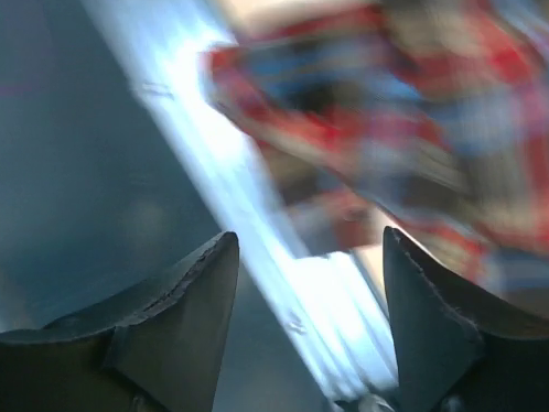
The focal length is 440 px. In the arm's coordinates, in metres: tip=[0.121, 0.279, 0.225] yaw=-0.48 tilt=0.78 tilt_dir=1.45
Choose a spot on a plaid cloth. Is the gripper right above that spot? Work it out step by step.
Plaid cloth: at (493, 105)
Spot straight below the gripper: (400, 172)
Offset right in the picture ~ 0.060 m
Offset up in the picture ~ 0.047 m
Picture right, in the arm's axes = (cos(yaw), sin(yaw)) = (cos(-0.48), sin(-0.48)) = (0.887, -0.462)
Picture up, in the arm's axes = (-sin(yaw), cos(yaw)) = (0.462, 0.887)
Move = offset right * picture right + offset up * picture up = 0.060 * (0.887, -0.462) + 0.047 * (0.462, 0.887) = (0.075, 0.014) m
Target = tip + move = (0.121, 0.279) + (0.075, 0.014) = (0.196, 0.293) m
Length of the move = sqrt(0.075**2 + 0.014**2) = 0.076 m
Lined up (within 0.02 m)? 0.076 >= 0.02, so no
